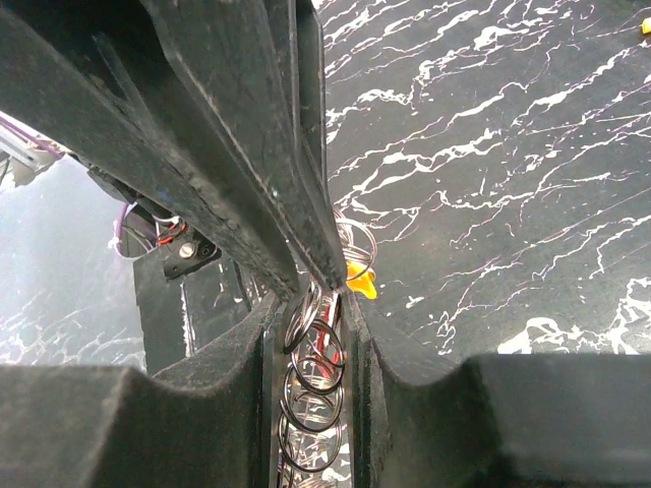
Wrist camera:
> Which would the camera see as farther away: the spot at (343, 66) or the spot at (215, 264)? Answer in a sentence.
I think the spot at (343, 66).
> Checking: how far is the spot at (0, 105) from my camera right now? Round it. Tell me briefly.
Estimated at 0.07m.
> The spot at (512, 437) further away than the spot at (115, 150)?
No
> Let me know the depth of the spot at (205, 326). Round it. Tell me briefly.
Roughly 0.40m.
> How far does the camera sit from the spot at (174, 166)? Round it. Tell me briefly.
Depth: 0.08m.
